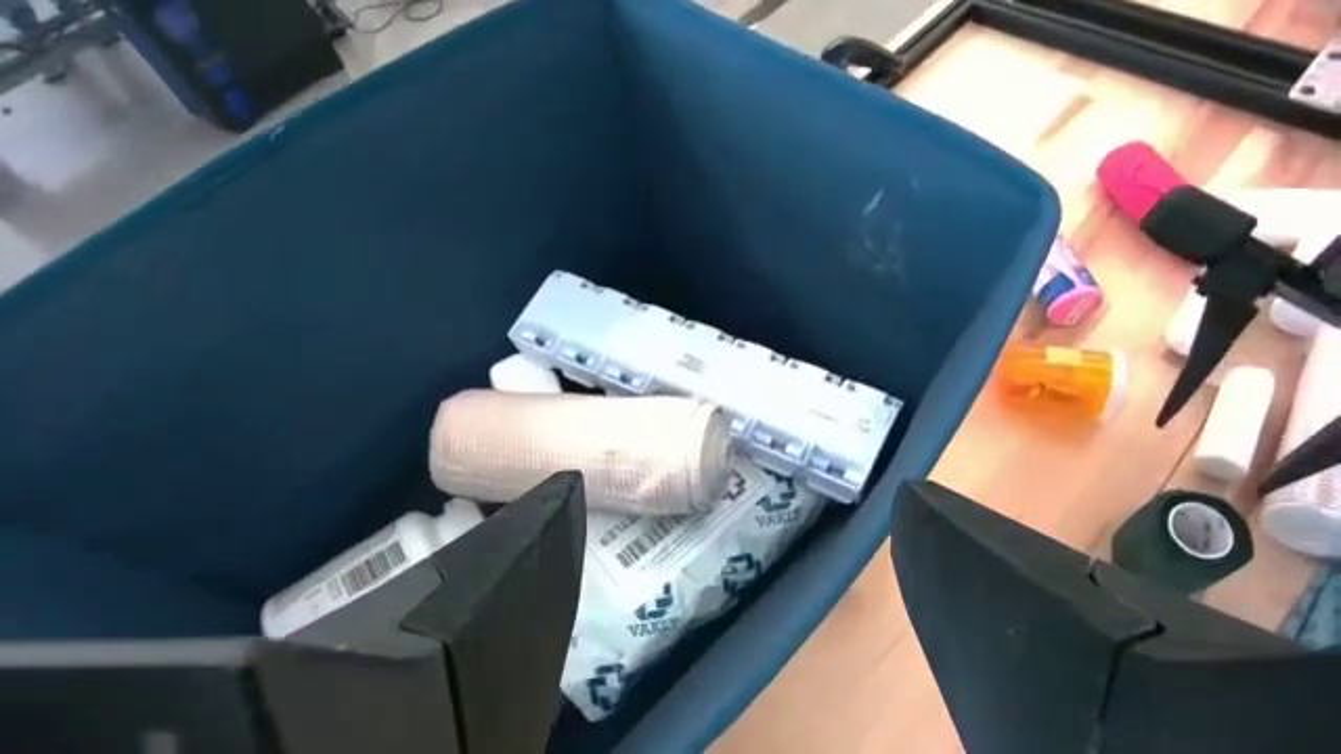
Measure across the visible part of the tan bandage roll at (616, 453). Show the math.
Physical size ≈ 15.8 cm
Endpoints: (432, 447), (730, 458)
Size in the image = √((730 − 432)² + (458 − 447)²) = 298 px
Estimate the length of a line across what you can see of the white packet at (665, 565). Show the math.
Physical size ≈ 7.3 cm
Endpoints: (616, 514), (716, 619)
Size in the image = √((716 − 616)² + (619 − 514)²) = 145 px
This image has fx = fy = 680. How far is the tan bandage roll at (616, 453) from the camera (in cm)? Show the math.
Depth = focal length × physical size ÷ size in the image = 680 × 15.8 ÷ 298 = 36.1 cm
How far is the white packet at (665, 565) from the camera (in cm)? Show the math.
Depth = focal length × physical size ÷ size in the image = 680 × 7.3 ÷ 145 = 34.2 cm
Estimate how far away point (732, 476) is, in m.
0.360
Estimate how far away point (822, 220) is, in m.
0.319
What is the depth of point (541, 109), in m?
0.369
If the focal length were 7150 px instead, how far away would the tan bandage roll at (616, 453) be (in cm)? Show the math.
Depth = focal length × physical size ÷ size in the image = 7150 × 15.8 ÷ 298 = 379.1 cm
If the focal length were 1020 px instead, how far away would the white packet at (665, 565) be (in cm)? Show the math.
Depth = focal length × physical size ÷ size in the image = 1020 × 7.3 ÷ 145 = 51.4 cm
